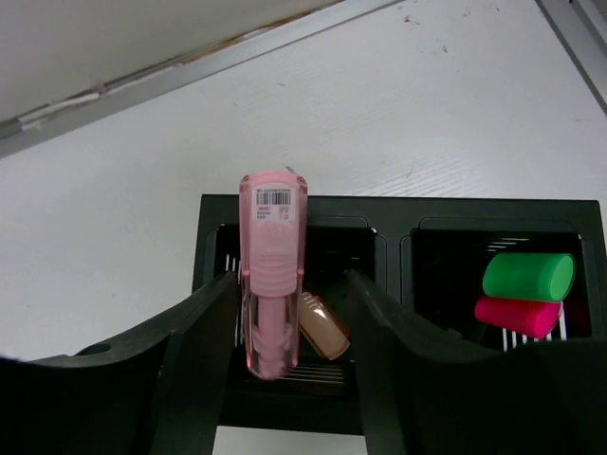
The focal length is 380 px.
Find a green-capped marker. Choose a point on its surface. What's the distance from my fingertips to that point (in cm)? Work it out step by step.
Where the fingertips would meet: pixel (292, 278), depth: about 14.9 cm
Green-capped marker: pixel (542, 277), depth: about 16.5 cm
Forward = object depth - fingertip depth = 16.5 - 14.9 = 1.6 cm
Right of the fingertips: about 11.1 cm
Down from the fingertips: about 0.2 cm
Total distance = sqrt(forward^2 + right^2 + down^2) = sqrt(1.6^2 + 11.1^2 + 0.2^2) = 11.2 cm
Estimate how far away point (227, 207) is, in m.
0.182
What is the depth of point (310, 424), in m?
0.158
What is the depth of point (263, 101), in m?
0.335
